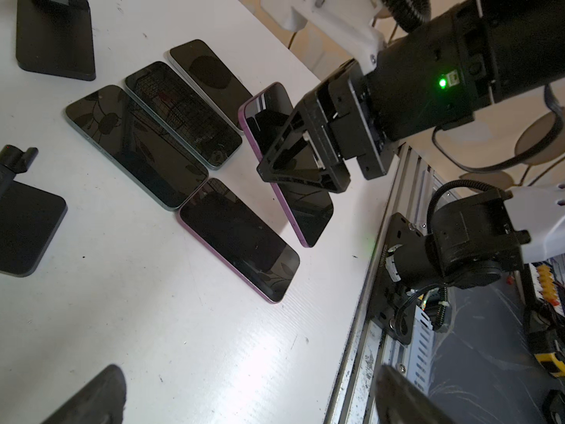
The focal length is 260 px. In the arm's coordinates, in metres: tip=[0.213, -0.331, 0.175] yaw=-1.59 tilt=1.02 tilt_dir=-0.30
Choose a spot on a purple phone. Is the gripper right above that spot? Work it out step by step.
Purple phone: at (307, 213)
Spot straight below the gripper: (171, 383)
Error right in the image ~ 0.103 m
Error up in the image ~ 0.142 m
Image right, in the arm's axes = (cos(yaw), sin(yaw)) = (cos(-1.59), sin(-1.59)) = (-0.019, -1.000)
Image up, in the arm's axes = (-sin(yaw), cos(yaw)) = (1.000, -0.019)
Move = error right * image right + error up * image up = 0.103 * (-0.019, -1.000) + 0.142 * (1.000, -0.019) = (0.140, -0.106) m
New position = tip + move = (0.213, -0.331) + (0.140, -0.106) = (0.353, -0.437) m
Distance to move = sqrt(0.140**2 + (-0.106)**2) = 0.176 m
Lined up (within 0.02 m)? 0.176 >= 0.02, so no
